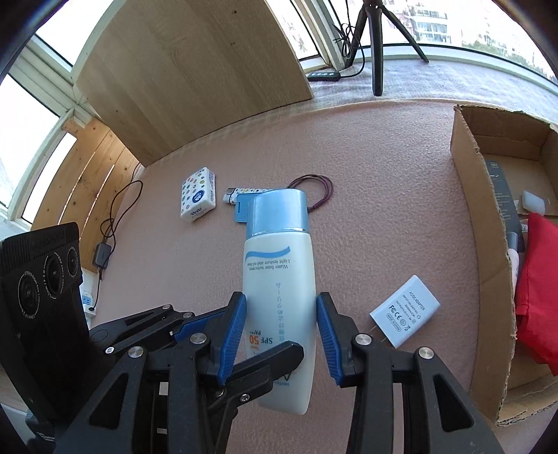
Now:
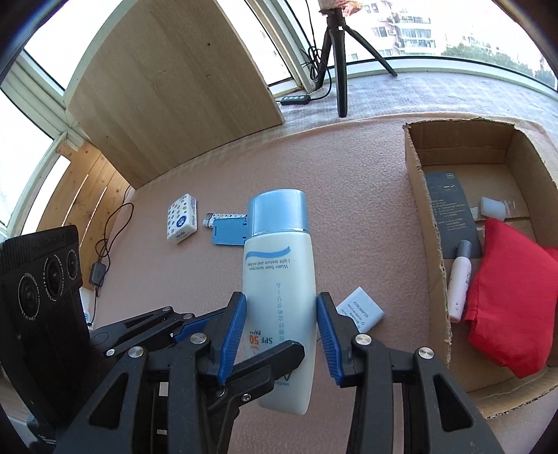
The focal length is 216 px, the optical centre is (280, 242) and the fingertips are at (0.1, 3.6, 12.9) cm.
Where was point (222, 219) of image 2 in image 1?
[247, 194]
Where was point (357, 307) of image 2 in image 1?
[413, 298]
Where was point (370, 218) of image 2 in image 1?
[418, 201]
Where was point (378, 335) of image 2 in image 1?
[428, 329]
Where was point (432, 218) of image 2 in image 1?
[495, 203]
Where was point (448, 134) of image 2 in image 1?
[493, 123]
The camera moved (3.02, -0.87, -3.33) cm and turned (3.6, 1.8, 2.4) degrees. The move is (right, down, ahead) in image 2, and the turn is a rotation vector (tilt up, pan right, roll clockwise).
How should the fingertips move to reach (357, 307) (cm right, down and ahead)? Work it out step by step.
Match in image 1: (413, 298)
Lens distortion: too large to triangulate
Estimated depth ≈ 16.5 cm
Right of the camera ≈ 6.5 cm
Down from the camera ≈ 5.3 cm
Offset = (right, down, depth) - fingertips = (6.5, 5.3, 16.5) - (0.1, 3.6, 12.9) = (6.4, 1.7, 3.6) cm
Between the fingers? no
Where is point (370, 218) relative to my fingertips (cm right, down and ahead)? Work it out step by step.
Match in image 1: (418, 201)
Lens distortion: too large to triangulate
Estimated depth ≈ 21.5 cm
Right of the camera ≈ 9.6 cm
Down from the camera ≈ -2.6 cm
Offset = (right, down, depth) - fingertips = (9.6, -2.6, 21.5) - (0.1, 3.6, 12.9) = (9.5, -6.2, 8.6) cm
Between the fingers? no
